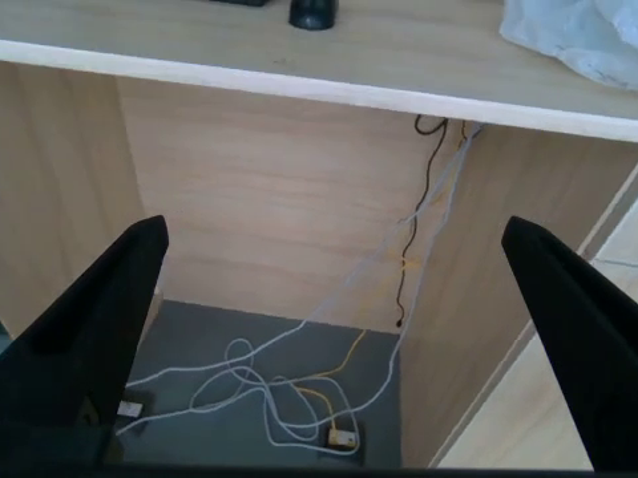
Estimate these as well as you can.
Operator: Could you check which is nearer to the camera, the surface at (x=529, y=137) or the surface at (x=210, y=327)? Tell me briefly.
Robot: It looks like the surface at (x=529, y=137) is nearer.
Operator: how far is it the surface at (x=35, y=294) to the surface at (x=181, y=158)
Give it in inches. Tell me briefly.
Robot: 16 in
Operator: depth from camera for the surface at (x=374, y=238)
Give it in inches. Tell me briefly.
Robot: Looks like 43 in.
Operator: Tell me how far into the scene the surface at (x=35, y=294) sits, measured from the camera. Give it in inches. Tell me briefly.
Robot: The depth is 29 in.
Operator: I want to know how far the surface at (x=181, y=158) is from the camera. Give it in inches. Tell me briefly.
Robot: 38 in from the camera.
